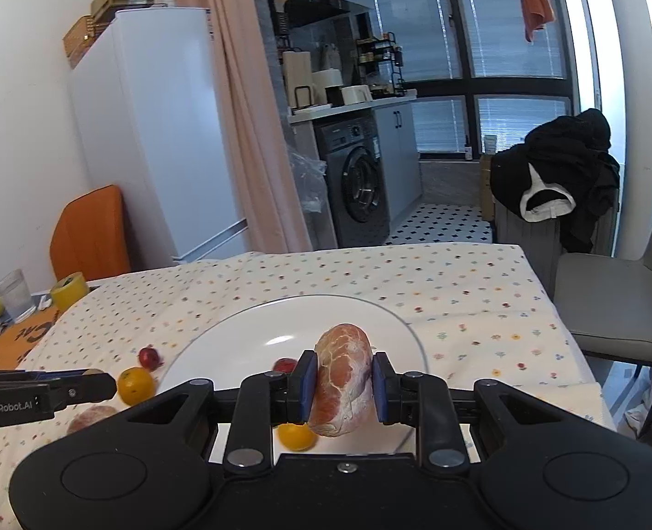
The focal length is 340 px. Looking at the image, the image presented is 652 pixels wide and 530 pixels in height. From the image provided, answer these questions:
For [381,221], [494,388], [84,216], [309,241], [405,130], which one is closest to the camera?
[494,388]

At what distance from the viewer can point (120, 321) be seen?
43.3cm

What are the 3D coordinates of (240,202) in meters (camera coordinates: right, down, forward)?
(-0.324, -0.237, 1.254)

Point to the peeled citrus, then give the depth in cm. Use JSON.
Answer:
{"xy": [342, 378], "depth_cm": 12.1}

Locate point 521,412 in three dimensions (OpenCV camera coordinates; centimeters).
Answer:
(4.9, 3.7, 7.0)

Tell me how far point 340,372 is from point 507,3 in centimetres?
281.2

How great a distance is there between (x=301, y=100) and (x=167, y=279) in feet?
4.540

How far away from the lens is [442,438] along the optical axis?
6.1 cm

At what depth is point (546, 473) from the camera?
43 millimetres

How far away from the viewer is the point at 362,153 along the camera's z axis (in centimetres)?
188.3

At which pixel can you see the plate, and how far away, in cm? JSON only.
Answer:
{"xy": [383, 323], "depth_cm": 27.1}

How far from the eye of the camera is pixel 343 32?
2.370m

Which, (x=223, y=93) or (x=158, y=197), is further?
(x=223, y=93)

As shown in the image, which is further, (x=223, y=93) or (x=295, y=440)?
(x=223, y=93)

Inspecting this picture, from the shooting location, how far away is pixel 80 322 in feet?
1.480

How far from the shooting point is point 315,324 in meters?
0.308

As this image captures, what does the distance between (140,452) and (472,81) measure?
9.149 feet

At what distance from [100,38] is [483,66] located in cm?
242.6

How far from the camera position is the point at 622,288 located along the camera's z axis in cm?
67.9
